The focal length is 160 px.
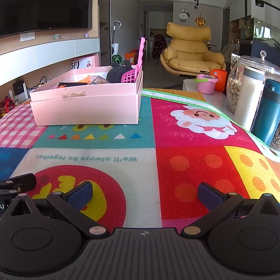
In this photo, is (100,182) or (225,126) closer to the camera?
(100,182)

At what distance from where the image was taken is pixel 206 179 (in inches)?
6.16

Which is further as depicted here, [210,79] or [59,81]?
[210,79]

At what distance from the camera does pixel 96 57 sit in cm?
181.5

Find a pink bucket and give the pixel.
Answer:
(205, 84)

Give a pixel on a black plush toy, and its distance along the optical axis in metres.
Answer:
[118,72], 0.316 metres

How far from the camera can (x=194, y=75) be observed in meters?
1.561

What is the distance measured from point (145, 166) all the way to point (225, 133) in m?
0.145

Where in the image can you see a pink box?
[86,107]

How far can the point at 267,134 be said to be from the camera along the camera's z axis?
29.1 cm

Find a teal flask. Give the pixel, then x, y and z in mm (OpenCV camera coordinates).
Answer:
[271, 112], at (290, -65, 266)

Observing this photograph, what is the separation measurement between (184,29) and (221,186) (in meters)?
2.366

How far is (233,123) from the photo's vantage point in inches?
11.11

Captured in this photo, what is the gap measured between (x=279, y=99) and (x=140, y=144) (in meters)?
0.314

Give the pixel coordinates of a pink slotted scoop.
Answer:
(132, 73)

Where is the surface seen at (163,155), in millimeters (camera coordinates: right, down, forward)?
(28, 18, 193)

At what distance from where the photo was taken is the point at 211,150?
0.195 metres

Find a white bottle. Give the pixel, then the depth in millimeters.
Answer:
[248, 99], 371 millimeters

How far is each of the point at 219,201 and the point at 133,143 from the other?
0.143 m

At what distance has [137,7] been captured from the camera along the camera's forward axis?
3.743m

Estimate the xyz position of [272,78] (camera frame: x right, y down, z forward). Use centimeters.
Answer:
(47.0, -22.6, 39.6)

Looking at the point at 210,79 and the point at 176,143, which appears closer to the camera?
the point at 176,143

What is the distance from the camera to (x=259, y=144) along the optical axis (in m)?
0.241
